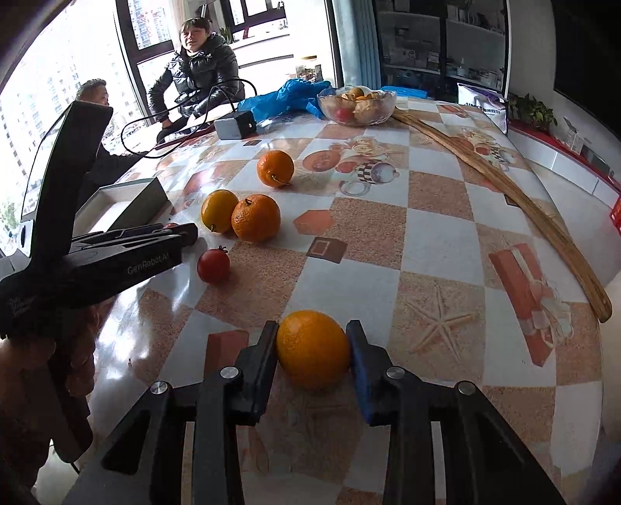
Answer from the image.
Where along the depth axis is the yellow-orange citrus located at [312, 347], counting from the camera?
9.3 centimeters.
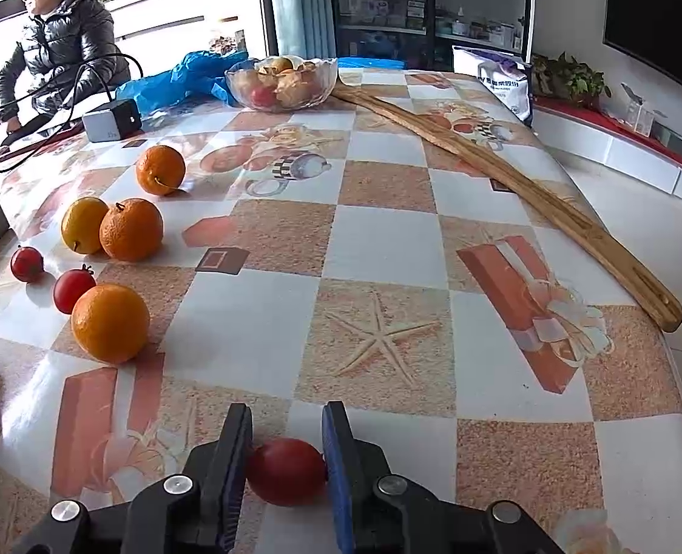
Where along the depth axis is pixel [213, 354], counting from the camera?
14.5 centimeters.
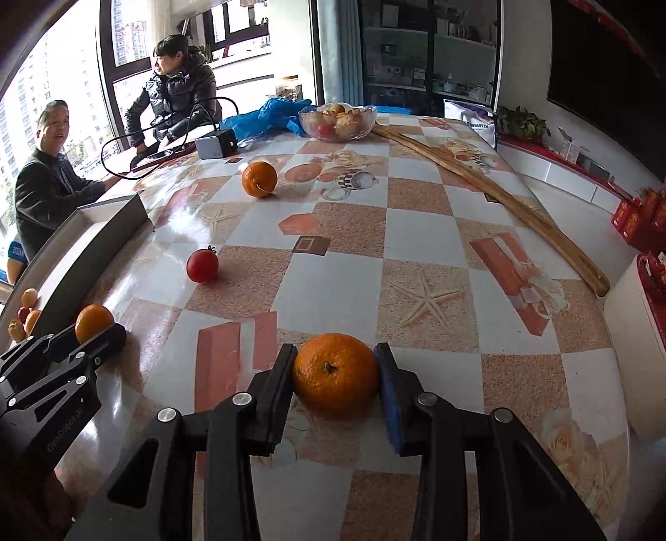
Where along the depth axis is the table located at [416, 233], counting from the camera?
19.2 centimeters.
